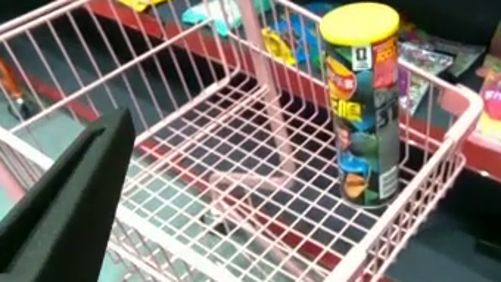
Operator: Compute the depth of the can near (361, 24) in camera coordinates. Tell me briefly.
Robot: Looks like 16.2 inches.
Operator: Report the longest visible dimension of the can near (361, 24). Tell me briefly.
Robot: Best guess, 8.1 inches.
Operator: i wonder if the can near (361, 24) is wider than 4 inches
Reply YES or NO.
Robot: NO.
